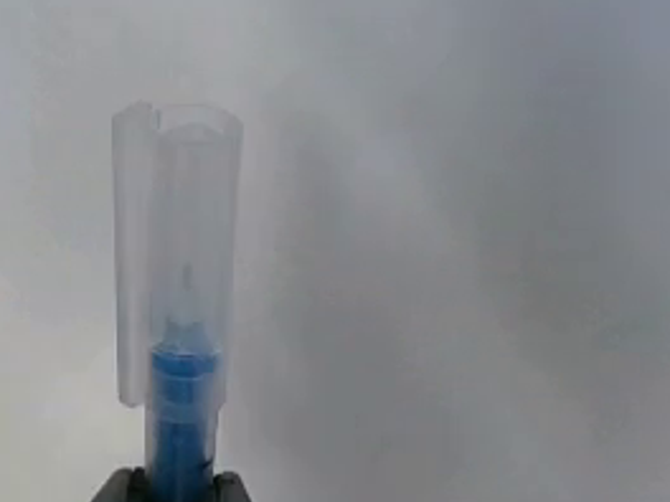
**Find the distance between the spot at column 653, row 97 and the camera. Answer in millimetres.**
193 millimeters

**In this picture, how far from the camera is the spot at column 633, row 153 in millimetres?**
197 millimeters

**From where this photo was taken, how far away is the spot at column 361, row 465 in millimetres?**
222 millimeters

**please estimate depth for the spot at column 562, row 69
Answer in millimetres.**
191 millimeters

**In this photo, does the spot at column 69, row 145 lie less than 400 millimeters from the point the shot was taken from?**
Yes

